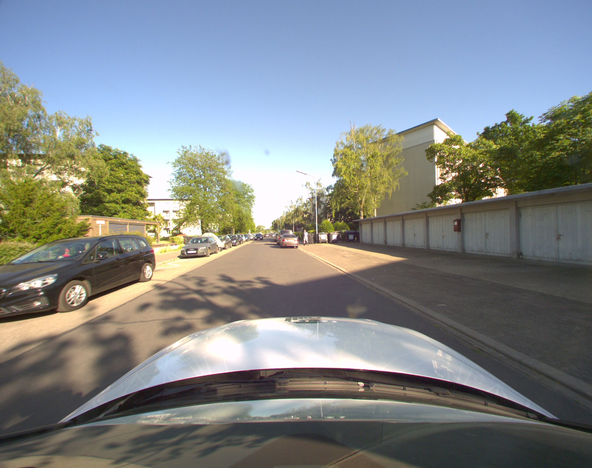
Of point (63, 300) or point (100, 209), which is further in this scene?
point (100, 209)

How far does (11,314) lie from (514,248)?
1610 cm

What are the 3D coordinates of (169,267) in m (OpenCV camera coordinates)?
(-6.46, 1.73, 10.98)

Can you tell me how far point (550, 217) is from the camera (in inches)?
346

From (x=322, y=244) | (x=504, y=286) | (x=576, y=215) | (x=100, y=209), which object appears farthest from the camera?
(x=100, y=209)

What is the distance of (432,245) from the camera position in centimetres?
1522

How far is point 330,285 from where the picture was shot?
661 centimetres

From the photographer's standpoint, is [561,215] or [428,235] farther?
[428,235]

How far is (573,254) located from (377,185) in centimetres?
2420

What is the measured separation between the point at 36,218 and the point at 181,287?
52.3 feet

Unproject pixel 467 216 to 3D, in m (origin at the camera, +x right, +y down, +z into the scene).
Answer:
(9.43, -0.88, 12.49)

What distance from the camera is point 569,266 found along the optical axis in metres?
7.78

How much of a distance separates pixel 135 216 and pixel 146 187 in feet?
20.5

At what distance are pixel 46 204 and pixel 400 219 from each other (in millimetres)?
25371

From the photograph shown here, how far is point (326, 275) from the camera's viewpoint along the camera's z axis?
8.14m

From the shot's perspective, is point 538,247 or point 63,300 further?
point 538,247

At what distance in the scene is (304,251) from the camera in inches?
759

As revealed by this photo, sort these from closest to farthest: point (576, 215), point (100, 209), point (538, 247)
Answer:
point (576, 215), point (538, 247), point (100, 209)

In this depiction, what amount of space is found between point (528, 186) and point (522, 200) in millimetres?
9730

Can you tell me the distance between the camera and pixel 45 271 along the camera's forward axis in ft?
14.7

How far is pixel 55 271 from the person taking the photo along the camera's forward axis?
4576 mm

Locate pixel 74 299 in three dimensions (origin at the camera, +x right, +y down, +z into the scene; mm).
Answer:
(-4820, 1405, 4728)

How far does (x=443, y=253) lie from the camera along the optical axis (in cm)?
1303
